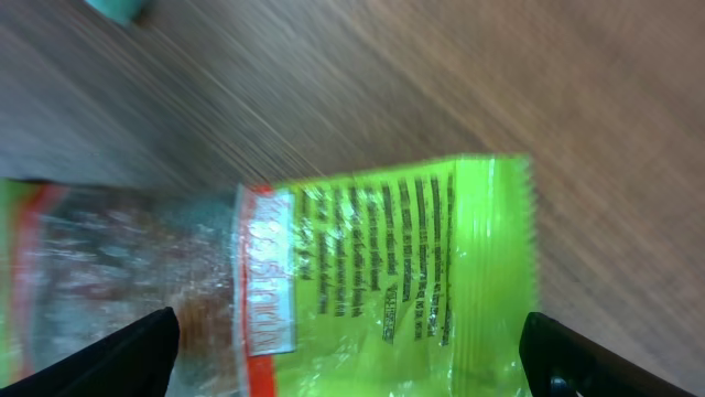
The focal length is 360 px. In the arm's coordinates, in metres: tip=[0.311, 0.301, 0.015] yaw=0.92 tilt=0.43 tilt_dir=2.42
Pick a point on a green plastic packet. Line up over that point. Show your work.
Green plastic packet: pixel (386, 299)
Going straight down, the gripper lands at: (348, 324)
Error right in the picture ≈ 0.011 m
Error up in the picture ≈ 0.007 m
Picture right, in the arm's axes = (cos(yaw), sin(yaw)) = (cos(0.92), sin(0.92)) = (0.606, 0.796)
Picture up, in the arm's axes = (-sin(yaw), cos(yaw)) = (-0.796, 0.606)
Move = error right × picture right + error up × picture up = 0.011 × (0.606, 0.796) + 0.007 × (-0.796, 0.606) = (0.001, 0.013) m
New position = tip + move = (0.311, 0.301) + (0.001, 0.013) = (0.312, 0.314) m
Distance to move = √(0.001² + 0.013²) = 0.013 m
Lined up before the move (within 0.02 m)? 0.013 < 0.02, so yes
